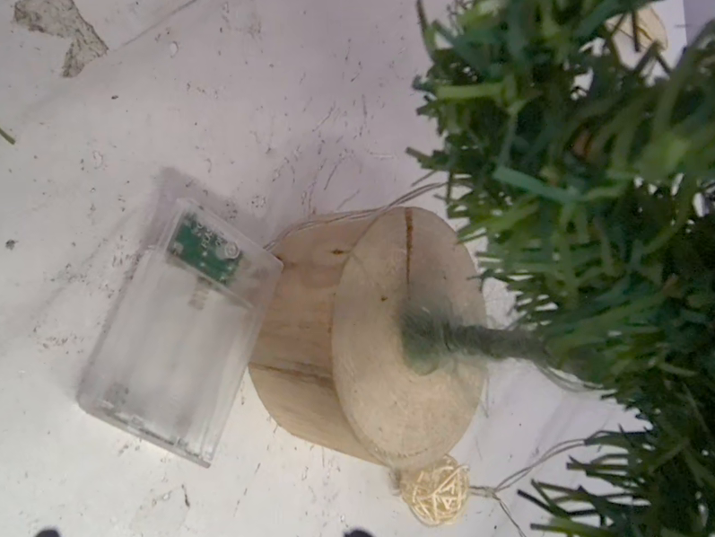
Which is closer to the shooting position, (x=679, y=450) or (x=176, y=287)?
(x=679, y=450)

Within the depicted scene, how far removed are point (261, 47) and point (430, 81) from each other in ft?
0.545

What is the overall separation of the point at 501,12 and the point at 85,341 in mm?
165

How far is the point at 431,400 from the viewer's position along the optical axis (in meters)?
0.254

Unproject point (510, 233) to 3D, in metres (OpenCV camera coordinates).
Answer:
(0.026, -0.006, 0.117)

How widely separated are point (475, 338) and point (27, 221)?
0.519ft

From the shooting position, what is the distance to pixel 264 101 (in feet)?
0.842

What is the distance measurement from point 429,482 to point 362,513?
0.046 m

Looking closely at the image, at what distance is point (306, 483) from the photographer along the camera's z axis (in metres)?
0.272

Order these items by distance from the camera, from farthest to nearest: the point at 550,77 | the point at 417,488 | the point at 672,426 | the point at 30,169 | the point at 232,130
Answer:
the point at 417,488
the point at 232,130
the point at 30,169
the point at 672,426
the point at 550,77

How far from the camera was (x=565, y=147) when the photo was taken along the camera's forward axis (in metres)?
0.100

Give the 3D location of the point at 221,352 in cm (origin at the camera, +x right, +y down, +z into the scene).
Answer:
(-5.2, 2.9, 22.4)

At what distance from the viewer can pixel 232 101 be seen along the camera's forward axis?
245 millimetres

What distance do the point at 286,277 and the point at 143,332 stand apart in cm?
6.1

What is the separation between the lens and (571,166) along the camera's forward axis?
9.9cm

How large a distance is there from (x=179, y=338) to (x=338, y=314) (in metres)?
0.057

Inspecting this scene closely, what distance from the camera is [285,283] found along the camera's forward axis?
0.783 ft

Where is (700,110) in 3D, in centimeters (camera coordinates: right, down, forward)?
(4.1, -1.9, 8.6)

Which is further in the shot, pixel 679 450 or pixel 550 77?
pixel 679 450

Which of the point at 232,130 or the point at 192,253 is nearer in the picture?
the point at 192,253

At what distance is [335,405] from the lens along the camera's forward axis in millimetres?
221

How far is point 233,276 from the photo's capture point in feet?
0.743

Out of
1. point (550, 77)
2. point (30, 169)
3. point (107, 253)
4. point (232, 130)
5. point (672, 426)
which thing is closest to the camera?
point (550, 77)
